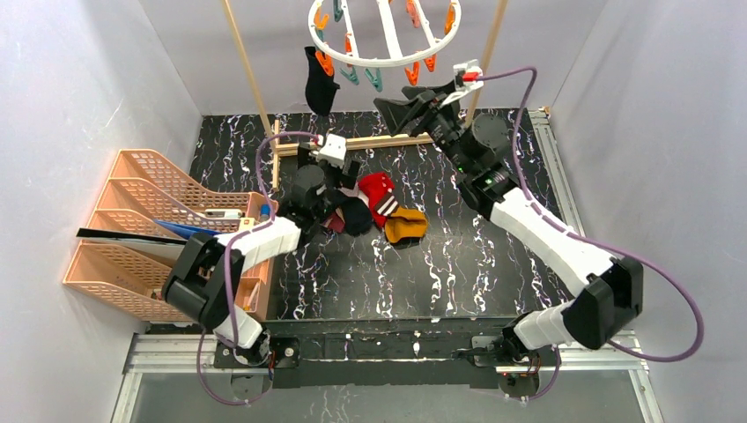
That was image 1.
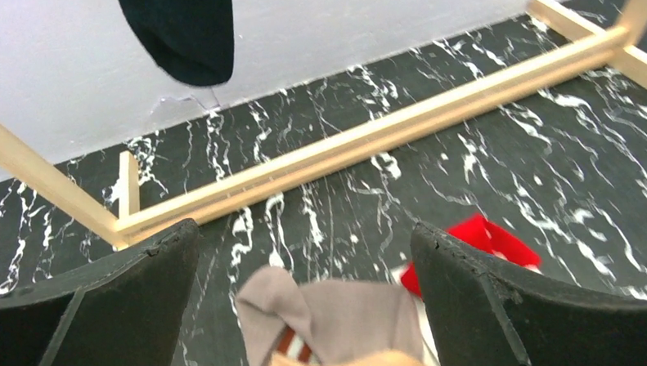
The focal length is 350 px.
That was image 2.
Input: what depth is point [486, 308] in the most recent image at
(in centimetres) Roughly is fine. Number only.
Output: 9
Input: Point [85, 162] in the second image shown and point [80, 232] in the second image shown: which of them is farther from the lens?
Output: point [85, 162] in the second image shown
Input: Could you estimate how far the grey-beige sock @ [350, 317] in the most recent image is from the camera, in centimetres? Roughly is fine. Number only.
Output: 30
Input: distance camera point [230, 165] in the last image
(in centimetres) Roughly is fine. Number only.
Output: 43
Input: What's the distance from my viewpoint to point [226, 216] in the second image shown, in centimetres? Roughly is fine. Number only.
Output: 39
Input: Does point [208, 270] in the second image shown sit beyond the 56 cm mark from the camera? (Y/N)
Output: N.
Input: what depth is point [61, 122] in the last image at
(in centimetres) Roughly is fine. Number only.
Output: 45
